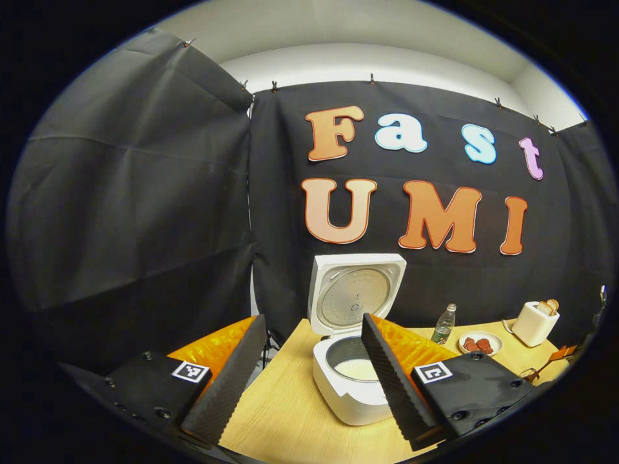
Question: In this picture, how far from the camera is pixel column 376, row 314?
A) 0.992 m
B) 0.463 m
C) 2.125 m
Answer: B)

Question: Looking at this photo, what's the depth of pixel column 396, row 132?
A) 0.230 m
B) 0.416 m
C) 0.753 m
D) 1.362 m
Answer: C)

Question: What depth does the camera see pixel column 265, row 368 at?
A) 0.485 m
B) 0.256 m
Answer: A)

Question: What's the camera's distance to pixel column 316, row 110?
A) 0.480 m
B) 0.858 m
Answer: B)

Question: At what distance from the camera does pixel column 305, row 125 appear?
A) 0.398 m
B) 0.874 m
Answer: B)

Question: Pixel column 406, row 314 further away than pixel column 255, row 149?
A) Yes
B) No
Answer: B)

